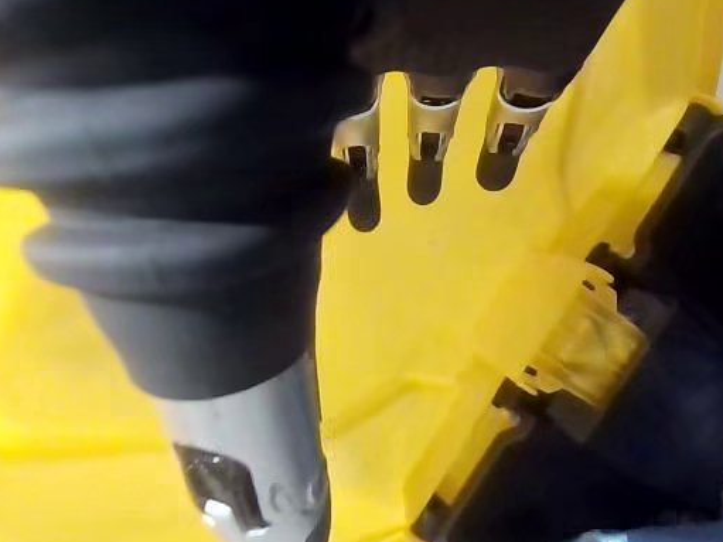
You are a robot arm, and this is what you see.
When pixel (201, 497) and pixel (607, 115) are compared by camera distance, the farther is pixel (607, 115).
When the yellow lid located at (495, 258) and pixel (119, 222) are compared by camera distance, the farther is the yellow lid located at (495, 258).
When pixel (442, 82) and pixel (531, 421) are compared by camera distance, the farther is pixel (531, 421).
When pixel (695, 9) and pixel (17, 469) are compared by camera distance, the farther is pixel (695, 9).
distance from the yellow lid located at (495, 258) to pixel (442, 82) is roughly 0.187 m
